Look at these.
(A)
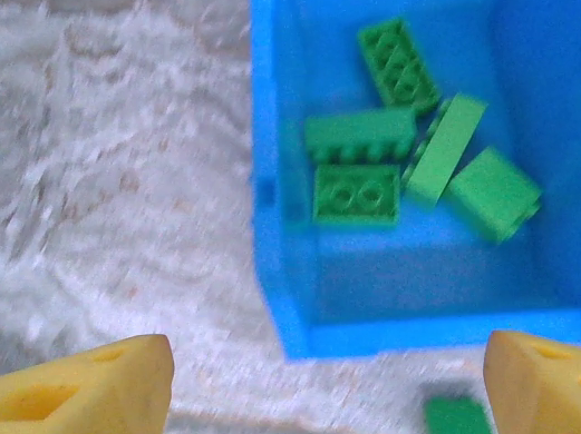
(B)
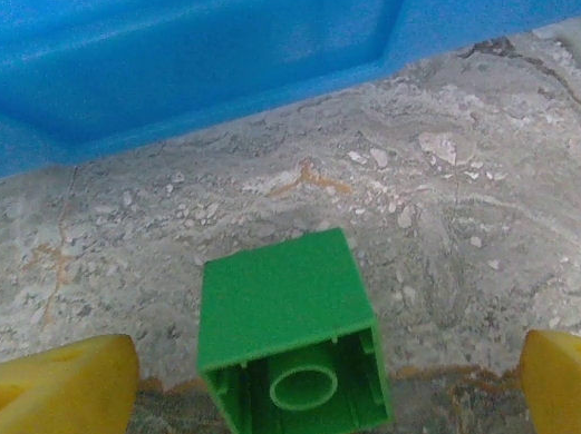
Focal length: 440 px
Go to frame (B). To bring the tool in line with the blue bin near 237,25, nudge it left.
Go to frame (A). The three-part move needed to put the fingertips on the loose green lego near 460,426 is 6.9 centimetres right, 12.9 centimetres down and 7.9 centimetres forward.
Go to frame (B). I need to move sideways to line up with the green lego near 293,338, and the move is 0.6 centimetres left.
